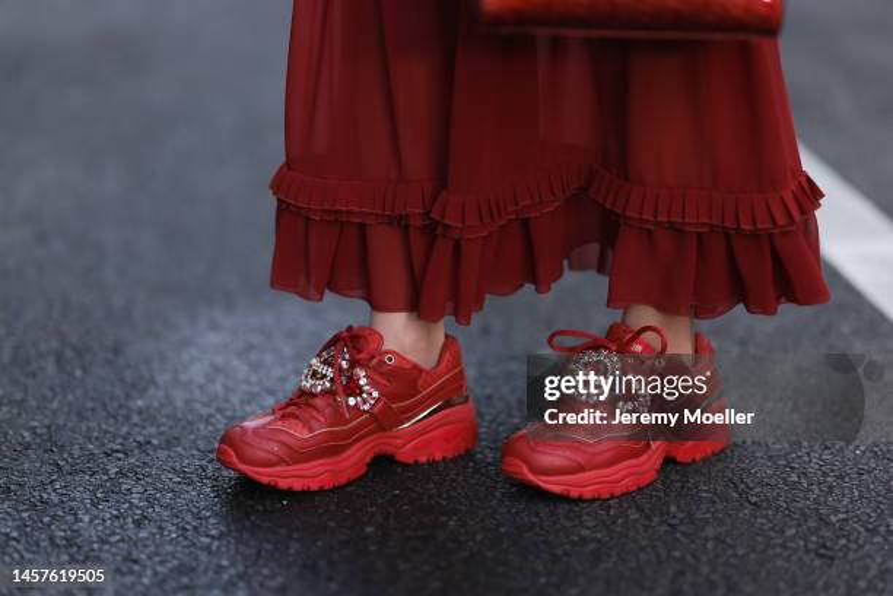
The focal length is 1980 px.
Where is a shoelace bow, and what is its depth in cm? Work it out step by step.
Location: (601, 341)
Endpoints: (549, 342), (666, 339)
Apparent size = sqrt((666 - 549)**2 + (342 - 339)**2) = 117 px
Actual size ~ 11.1 cm
Depth = focal length * actual size / apparent size = 1980 * 11.1 / 117 = 187.8 cm
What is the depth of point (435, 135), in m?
1.84
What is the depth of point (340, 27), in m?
1.83
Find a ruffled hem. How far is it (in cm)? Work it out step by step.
Location: (546, 197)
Endpoints: (275, 193), (817, 206)
Apparent size = sqrt((817 - 275)**2 + (206 - 193)**2) = 542 px
Actual size ~ 50.3 cm
Depth = focal length * actual size / apparent size = 1980 * 50.3 / 542 = 183.8 cm
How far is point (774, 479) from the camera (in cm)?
188.4
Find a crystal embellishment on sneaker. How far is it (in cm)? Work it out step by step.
Location: (348, 376)
Endpoints: (308, 364), (377, 396)
Apparent size = sqrt((377 - 308)**2 + (396 - 364)**2) = 76 px
Actual size ~ 7.2 cm
Depth = focal length * actual size / apparent size = 1980 * 7.2 / 76 = 187.6 cm
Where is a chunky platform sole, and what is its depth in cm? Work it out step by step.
Location: (358, 456)
Endpoints: (223, 465), (474, 430)
Apparent size = sqrt((474 - 223)**2 + (465 - 430)**2) = 253 px
Actual size ~ 24.5 cm
Depth = focal length * actual size / apparent size = 1980 * 24.5 / 253 = 191.7 cm
